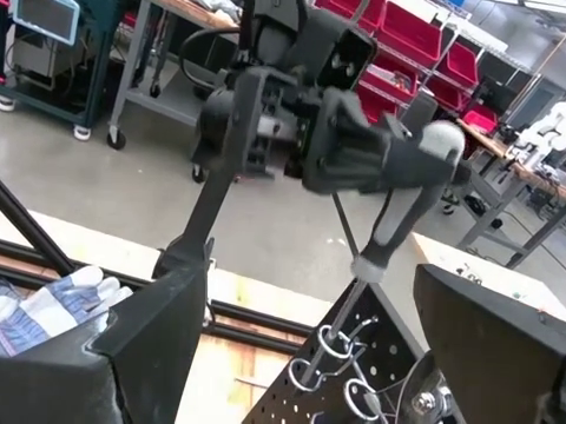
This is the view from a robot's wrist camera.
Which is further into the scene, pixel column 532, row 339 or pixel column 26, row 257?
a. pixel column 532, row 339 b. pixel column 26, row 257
b
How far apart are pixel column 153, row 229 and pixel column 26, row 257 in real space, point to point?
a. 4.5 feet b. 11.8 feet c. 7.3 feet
a
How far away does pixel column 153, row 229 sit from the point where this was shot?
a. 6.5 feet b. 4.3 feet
a
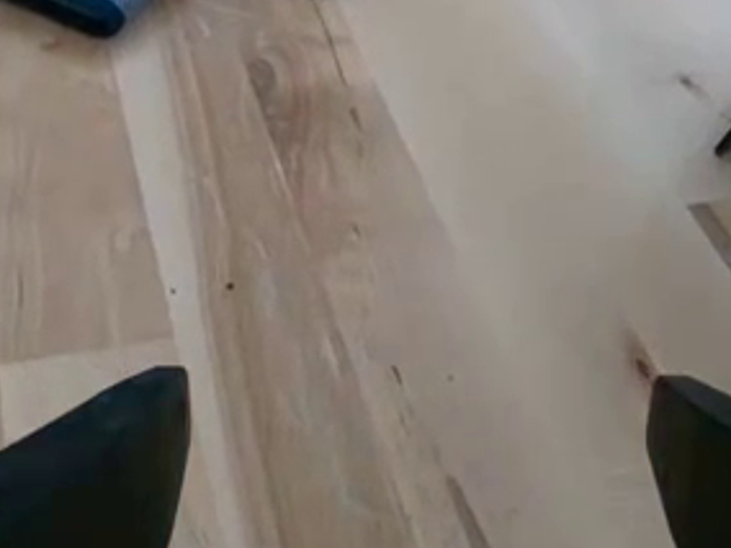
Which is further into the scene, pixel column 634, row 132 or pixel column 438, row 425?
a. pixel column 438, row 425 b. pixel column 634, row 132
b
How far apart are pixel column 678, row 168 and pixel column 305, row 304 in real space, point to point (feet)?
0.5 feet
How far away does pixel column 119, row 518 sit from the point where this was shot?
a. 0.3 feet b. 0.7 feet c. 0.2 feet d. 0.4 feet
a
